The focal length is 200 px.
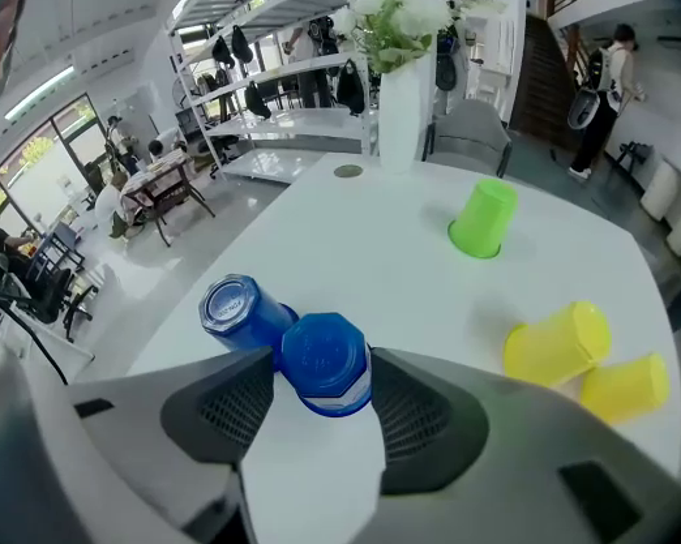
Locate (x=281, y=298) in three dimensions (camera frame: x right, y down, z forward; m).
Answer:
(-0.065, 0.030, 0.212)

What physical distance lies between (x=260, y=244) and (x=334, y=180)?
0.19m

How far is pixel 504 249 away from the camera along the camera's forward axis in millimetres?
223

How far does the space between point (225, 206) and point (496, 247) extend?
217.5 cm

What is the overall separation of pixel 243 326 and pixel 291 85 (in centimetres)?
394.9

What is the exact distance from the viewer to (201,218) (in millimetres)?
1711

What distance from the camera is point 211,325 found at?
0.11m

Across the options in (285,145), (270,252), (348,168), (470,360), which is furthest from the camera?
(285,145)

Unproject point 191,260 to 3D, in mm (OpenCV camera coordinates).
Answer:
(-1235, -80, 1376)

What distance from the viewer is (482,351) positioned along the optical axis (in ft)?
0.52

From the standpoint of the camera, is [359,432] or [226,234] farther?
[226,234]

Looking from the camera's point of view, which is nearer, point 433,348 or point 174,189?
point 433,348

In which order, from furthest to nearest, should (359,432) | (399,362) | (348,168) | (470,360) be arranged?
(348,168) → (470,360) → (359,432) → (399,362)

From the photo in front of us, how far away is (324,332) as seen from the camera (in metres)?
0.10

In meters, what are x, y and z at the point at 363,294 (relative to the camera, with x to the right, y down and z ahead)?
(0.024, 0.023, 0.208)

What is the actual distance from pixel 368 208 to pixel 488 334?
0.746 ft

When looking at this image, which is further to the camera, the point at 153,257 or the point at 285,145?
the point at 285,145

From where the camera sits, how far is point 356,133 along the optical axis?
0.99 metres

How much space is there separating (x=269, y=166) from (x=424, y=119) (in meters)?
1.56

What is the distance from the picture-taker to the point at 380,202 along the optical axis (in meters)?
0.30

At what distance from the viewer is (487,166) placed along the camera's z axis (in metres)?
0.99

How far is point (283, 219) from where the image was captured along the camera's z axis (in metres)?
0.29

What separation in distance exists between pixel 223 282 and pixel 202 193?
2.71 meters
